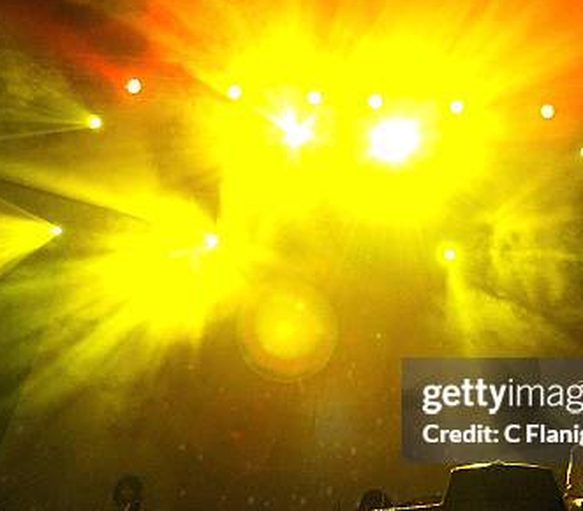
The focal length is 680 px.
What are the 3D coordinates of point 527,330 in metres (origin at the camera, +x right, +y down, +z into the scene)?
(3.03, 0.96, 8.61)

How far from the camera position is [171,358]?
8.84 m

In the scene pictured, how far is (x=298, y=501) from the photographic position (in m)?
8.13

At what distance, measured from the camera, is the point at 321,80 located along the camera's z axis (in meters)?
7.02

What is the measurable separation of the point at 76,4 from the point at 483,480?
205 inches

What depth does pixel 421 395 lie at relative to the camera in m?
8.54

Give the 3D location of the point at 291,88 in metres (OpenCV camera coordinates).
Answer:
(0.00, -1.76, 7.14)

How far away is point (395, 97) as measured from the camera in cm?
717

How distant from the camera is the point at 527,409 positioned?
801cm

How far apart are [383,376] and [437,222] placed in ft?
6.91

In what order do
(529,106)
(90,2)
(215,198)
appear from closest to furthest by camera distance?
1. (90,2)
2. (529,106)
3. (215,198)

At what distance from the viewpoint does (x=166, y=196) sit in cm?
841

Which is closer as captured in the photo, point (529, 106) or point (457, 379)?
point (529, 106)

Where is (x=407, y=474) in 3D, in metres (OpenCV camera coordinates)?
(1.42, 2.68, 8.22)

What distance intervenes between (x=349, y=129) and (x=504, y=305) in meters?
3.20

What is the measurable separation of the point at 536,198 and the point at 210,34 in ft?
14.2

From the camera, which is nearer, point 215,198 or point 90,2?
point 90,2

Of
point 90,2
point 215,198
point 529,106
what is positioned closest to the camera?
point 90,2

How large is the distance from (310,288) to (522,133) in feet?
11.1

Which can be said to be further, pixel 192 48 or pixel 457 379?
pixel 457 379

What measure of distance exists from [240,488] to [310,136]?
4.30m

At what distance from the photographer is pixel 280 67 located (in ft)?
22.6

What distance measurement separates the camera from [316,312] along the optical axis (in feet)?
29.9
